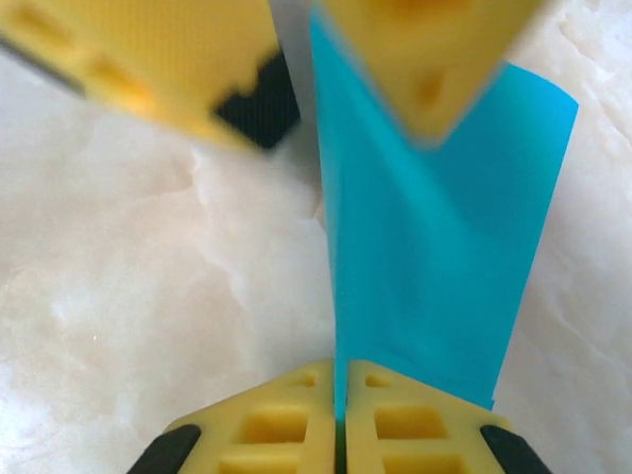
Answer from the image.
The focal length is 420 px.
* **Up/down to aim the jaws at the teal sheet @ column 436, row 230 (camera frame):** up
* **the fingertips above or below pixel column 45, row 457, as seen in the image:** above
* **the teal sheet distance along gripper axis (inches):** 1.6
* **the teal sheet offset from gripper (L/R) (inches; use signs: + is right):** 1.1
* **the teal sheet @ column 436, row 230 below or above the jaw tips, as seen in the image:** above
